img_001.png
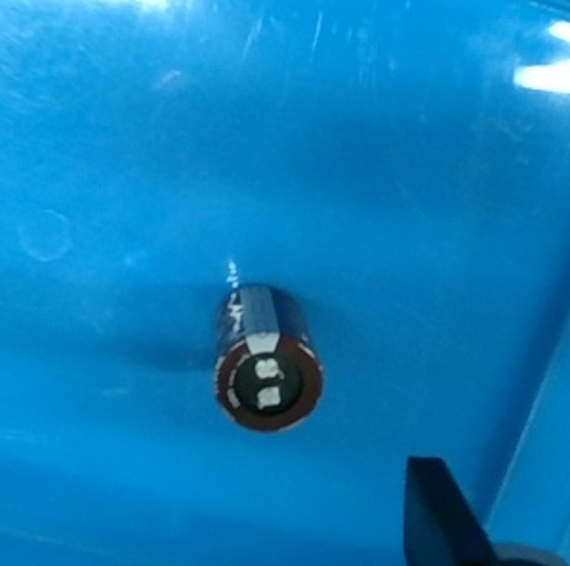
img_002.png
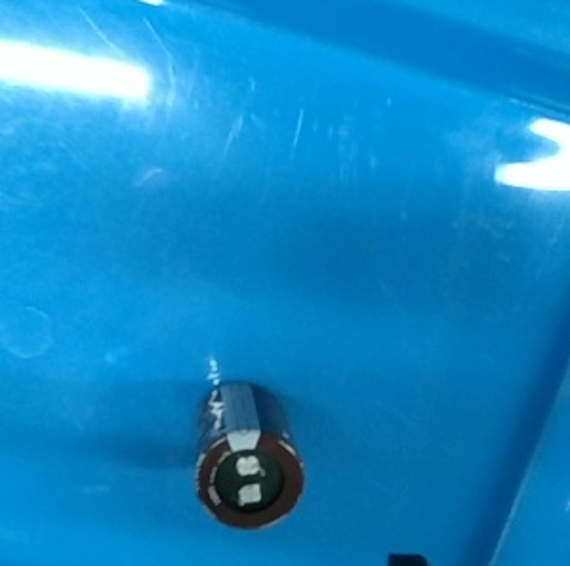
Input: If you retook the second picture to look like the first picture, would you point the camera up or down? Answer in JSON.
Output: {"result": "down"}
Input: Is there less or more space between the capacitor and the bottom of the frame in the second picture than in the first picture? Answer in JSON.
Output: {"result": "less"}
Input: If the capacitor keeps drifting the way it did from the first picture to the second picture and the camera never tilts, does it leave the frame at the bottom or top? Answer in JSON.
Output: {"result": "bottom"}
